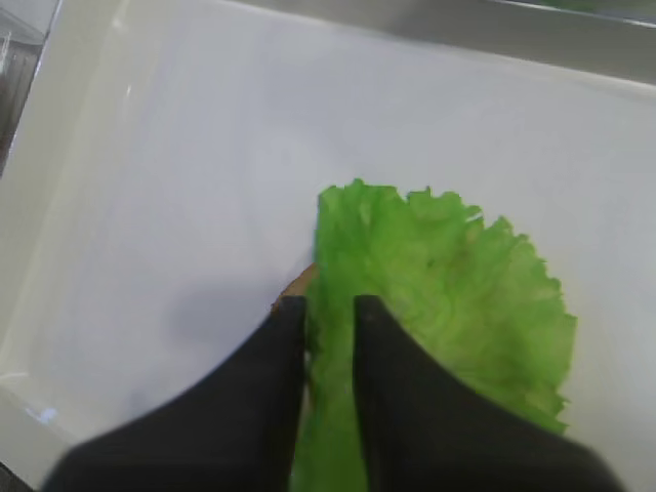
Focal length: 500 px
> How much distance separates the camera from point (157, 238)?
Approx. 9.6 in
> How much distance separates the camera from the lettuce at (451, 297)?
Approx. 6.4 in
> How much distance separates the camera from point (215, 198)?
Approx. 9.2 in
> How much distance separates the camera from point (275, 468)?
Approx. 2.9 in
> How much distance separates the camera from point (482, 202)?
Approx. 7.4 in
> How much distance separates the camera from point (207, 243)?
Approx. 9.1 in
